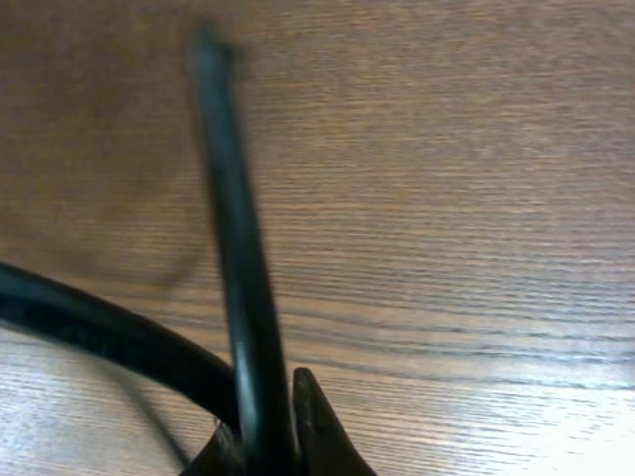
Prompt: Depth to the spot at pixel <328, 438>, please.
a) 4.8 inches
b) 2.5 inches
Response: b

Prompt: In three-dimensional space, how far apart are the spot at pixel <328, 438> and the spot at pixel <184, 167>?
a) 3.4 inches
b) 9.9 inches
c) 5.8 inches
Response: c

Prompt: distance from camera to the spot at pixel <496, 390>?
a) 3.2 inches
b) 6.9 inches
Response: b

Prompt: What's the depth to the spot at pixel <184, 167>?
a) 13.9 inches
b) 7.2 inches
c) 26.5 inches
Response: b

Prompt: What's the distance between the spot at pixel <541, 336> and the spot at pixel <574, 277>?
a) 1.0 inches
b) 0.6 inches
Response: a

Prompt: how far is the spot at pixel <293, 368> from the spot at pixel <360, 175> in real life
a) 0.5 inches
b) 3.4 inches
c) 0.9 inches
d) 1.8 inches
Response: b

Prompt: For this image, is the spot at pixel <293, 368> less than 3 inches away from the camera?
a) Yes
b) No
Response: b

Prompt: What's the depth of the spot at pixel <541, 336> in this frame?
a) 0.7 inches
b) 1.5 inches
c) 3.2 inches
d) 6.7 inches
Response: d

